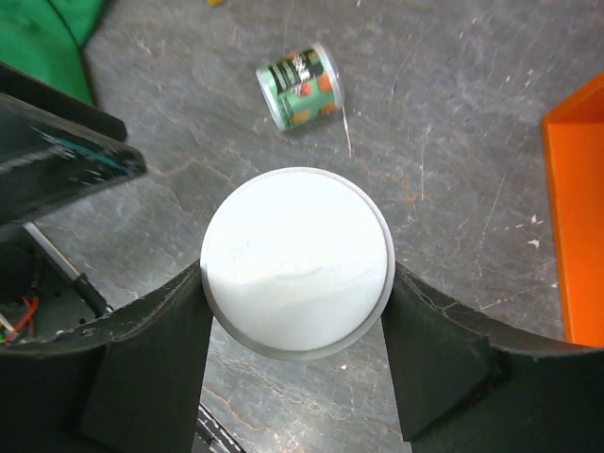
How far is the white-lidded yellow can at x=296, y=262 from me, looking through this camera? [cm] About 11.8 centimeters.
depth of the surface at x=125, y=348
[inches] About 2.7 inches.
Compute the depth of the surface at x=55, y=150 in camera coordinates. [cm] About 15.6 centimeters.
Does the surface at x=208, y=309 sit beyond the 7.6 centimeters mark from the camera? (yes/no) Yes.
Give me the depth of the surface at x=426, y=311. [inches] About 3.6 inches.
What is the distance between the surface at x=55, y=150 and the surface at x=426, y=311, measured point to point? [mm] About 160 millimeters.
